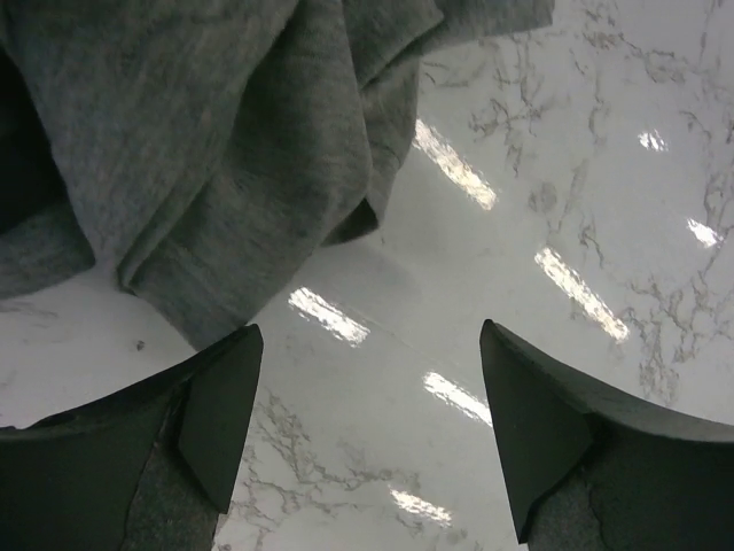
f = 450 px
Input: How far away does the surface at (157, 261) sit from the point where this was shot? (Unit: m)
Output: Looks like 0.126 meters.
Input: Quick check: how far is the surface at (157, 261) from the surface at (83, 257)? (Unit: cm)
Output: I'd say 2.0 centimeters.
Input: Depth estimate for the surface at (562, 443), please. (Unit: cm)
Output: 8.4 centimeters, roughly.
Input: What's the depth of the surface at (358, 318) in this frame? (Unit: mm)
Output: It's about 176 millimeters away.
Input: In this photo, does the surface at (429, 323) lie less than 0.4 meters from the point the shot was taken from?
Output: yes
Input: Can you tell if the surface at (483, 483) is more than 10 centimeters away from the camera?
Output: yes
